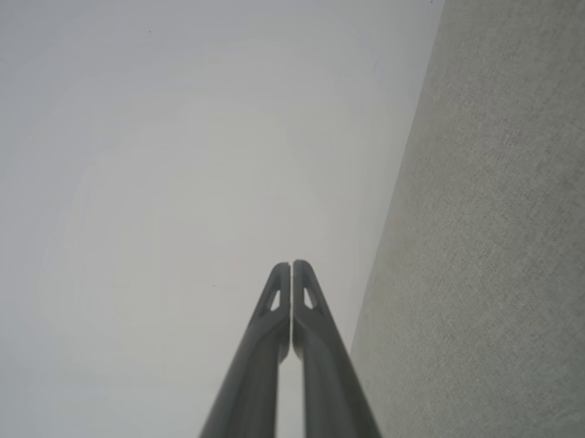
Which one is deeper in the image, the spot at [297, 15] or the spot at [38, 263]? Answer: Farther: the spot at [38, 263]
Tell me which of the spot at [128, 222] and the spot at [144, 90] is more distant from the lens. Answer: It would be the spot at [128, 222].
Looking at this photo, what's the depth of the spot at [512, 392]? Answer: Approximately 17.1 cm.
What's the distance to the spot at [14, 135] from the camera position? Answer: That's 48.0 cm.
